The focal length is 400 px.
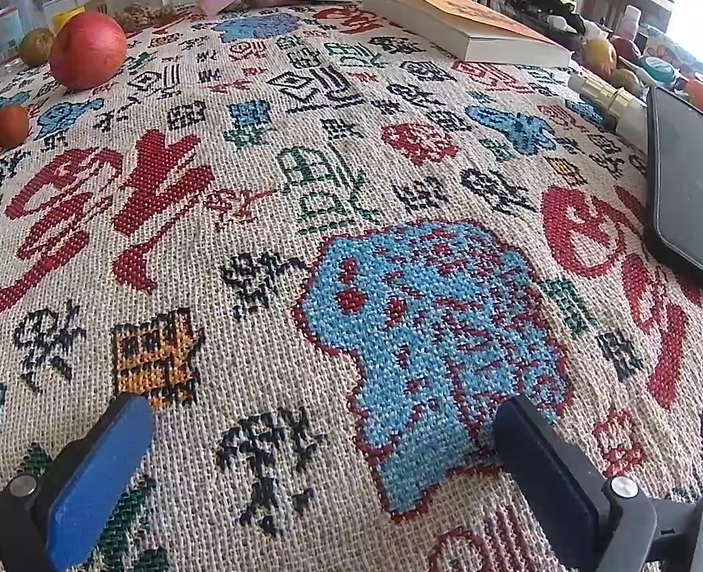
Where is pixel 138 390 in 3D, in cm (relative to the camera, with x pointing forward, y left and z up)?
(10.9, 6.5, -3.3)

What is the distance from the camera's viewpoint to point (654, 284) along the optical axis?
15.2 cm

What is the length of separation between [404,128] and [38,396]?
0.213 meters

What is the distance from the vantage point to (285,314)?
0.430 ft

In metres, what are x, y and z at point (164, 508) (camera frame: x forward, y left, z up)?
(0.089, 0.050, -0.061)

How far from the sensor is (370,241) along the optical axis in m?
0.154

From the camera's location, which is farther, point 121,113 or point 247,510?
point 121,113

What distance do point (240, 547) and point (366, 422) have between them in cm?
5.0

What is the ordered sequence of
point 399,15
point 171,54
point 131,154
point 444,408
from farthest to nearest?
1. point 399,15
2. point 171,54
3. point 131,154
4. point 444,408

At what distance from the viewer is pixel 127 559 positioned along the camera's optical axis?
0.254 ft

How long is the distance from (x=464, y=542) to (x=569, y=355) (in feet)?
0.243

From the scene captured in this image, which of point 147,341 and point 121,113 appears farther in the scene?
point 121,113

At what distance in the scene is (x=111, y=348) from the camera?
0.117 meters

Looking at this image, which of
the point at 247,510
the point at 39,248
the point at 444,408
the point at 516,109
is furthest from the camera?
the point at 516,109

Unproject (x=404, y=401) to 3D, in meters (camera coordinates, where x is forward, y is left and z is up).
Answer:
(0.115, -0.016, -0.034)

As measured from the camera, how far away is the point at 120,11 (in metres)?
0.344

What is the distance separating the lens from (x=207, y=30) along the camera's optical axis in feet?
1.081

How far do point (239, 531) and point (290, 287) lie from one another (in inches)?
3.18

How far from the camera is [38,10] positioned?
0.300 m

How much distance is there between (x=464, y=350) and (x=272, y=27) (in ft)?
1.185

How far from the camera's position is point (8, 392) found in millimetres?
101

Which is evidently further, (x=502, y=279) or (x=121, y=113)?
(x=121, y=113)

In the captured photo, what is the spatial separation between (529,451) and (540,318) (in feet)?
0.202
